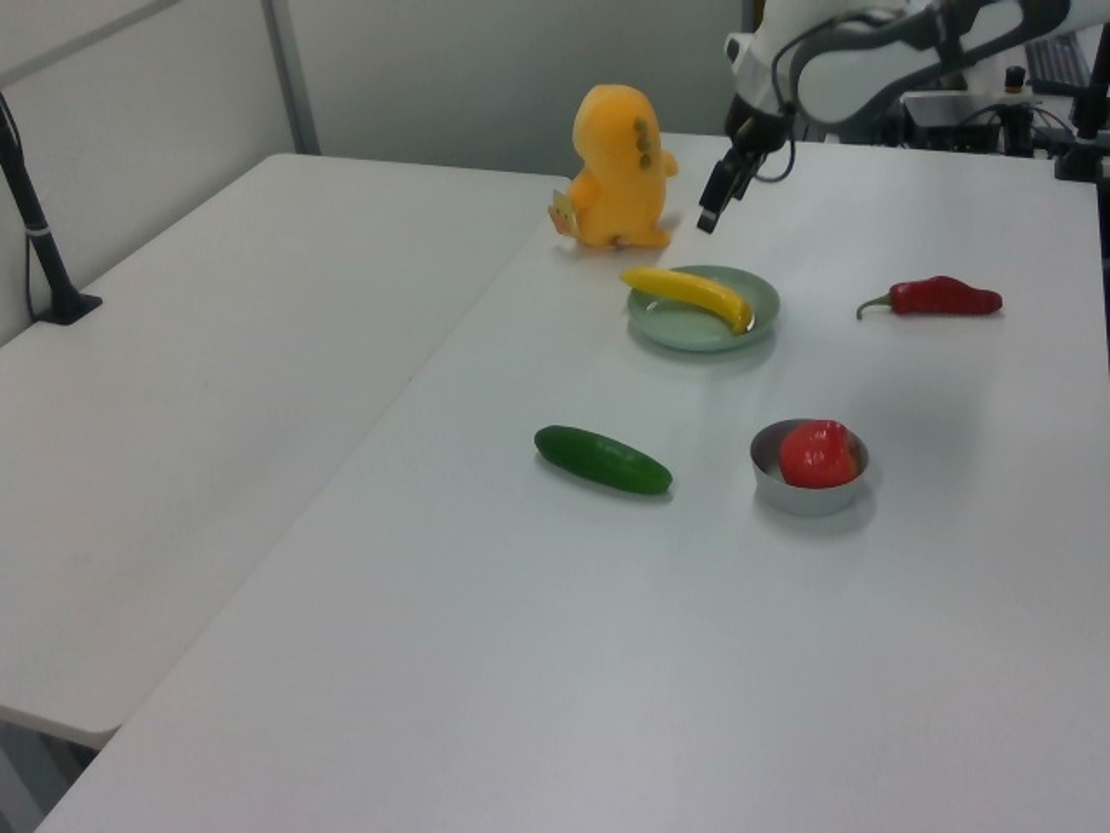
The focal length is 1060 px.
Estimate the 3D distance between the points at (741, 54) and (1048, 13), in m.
0.35
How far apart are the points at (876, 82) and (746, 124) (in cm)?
21.6
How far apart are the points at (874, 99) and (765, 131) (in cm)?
19.6
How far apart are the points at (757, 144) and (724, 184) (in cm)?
5.7
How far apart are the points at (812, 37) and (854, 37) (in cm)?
10.2
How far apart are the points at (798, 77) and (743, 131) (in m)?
0.17
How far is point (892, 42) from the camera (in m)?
0.97
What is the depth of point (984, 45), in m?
0.94
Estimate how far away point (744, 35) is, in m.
1.21
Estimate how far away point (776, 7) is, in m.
1.10
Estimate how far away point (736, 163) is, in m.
1.21
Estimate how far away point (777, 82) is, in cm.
113.4
